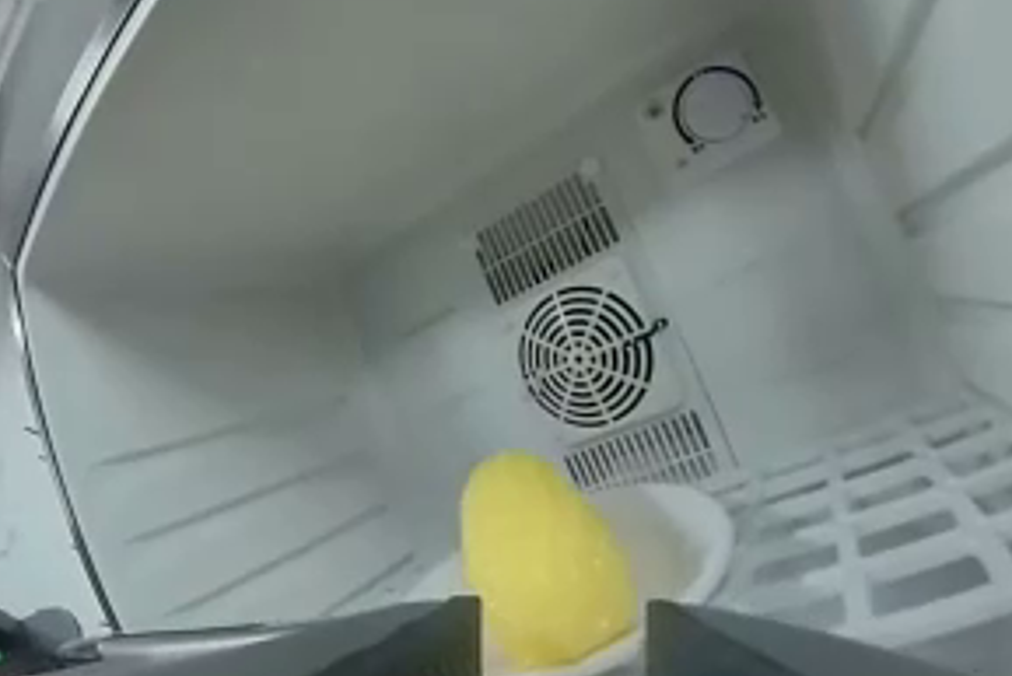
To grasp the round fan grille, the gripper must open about 8 centimetres.
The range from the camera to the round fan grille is 29 centimetres.
